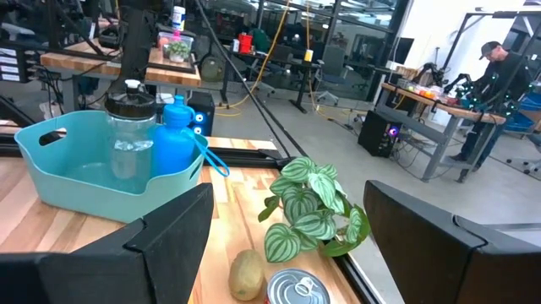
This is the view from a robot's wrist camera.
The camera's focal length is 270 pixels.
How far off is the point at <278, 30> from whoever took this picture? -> 4.11 metres.
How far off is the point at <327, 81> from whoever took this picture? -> 4.63 metres.
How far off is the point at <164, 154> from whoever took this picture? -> 0.47 metres.
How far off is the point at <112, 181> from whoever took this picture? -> 0.54 metres.
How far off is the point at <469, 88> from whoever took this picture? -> 2.87 metres.
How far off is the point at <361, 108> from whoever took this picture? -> 5.24 metres.
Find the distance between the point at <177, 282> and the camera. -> 0.07 metres.
